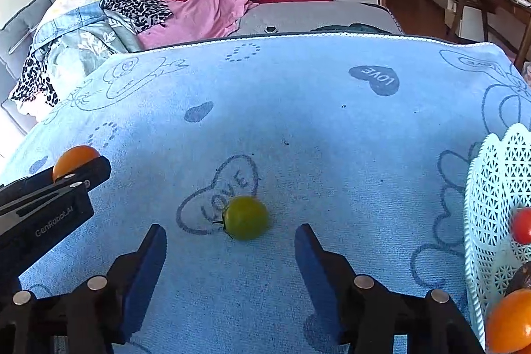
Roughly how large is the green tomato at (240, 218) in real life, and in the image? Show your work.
Actual span ≈ 3.1 cm
Edge pixels: (223, 222), (268, 213)
Apparent span = sqrt((268 - 223)^2 + (222 - 213)^2) = 46 px
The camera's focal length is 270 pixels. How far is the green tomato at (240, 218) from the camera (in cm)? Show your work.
Distance = focal length * actual span / apparent span = 270 * 3.1 / 46 = 18.2 cm
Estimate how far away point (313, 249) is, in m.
0.096
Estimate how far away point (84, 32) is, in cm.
88.8
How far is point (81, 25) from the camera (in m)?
0.920
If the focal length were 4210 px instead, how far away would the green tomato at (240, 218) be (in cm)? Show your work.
Distance = focal length * actual span / apparent span = 4210 * 3.1 / 46 = 283.7 cm
